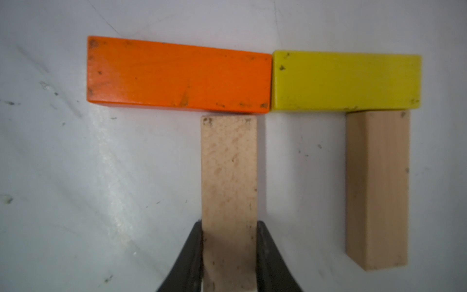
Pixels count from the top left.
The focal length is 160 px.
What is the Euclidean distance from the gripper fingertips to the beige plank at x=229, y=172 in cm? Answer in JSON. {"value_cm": 3.7}
